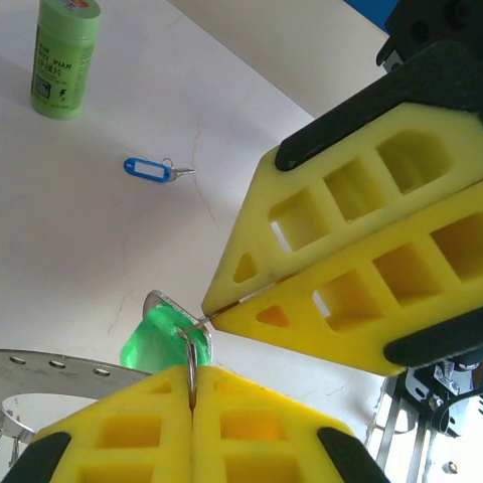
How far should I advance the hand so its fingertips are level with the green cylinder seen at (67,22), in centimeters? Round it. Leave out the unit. 29
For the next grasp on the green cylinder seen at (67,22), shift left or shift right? left
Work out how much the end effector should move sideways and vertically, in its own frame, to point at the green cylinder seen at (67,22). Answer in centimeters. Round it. 10 left, 9 up
